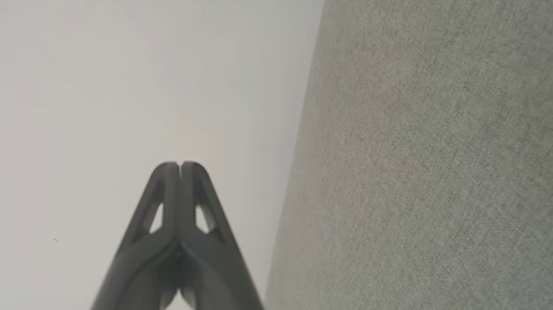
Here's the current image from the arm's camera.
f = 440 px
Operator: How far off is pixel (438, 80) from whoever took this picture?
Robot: It's 221 mm away.
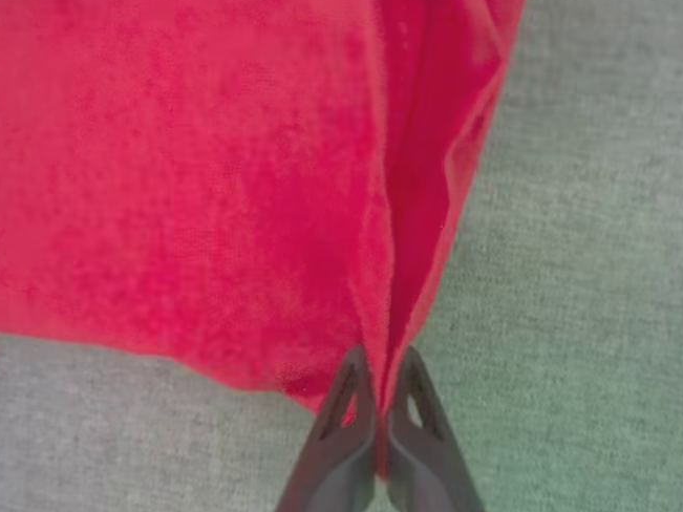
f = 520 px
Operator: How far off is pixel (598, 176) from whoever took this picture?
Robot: It's 108 mm away.
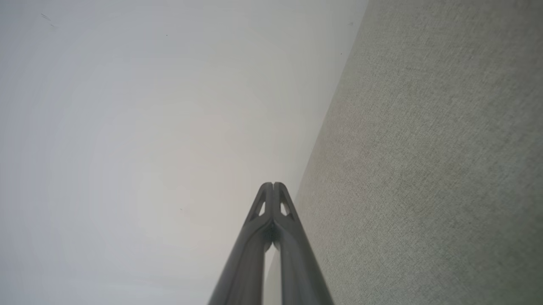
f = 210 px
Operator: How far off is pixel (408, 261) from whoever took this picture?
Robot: It's 160 mm away.
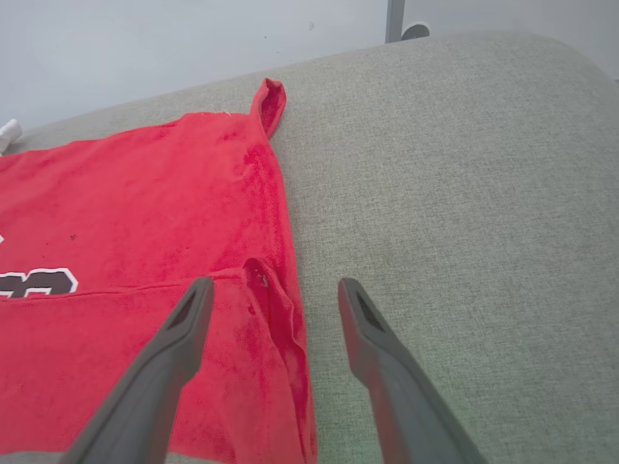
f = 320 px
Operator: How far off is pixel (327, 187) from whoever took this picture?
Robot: It's 214 mm away.
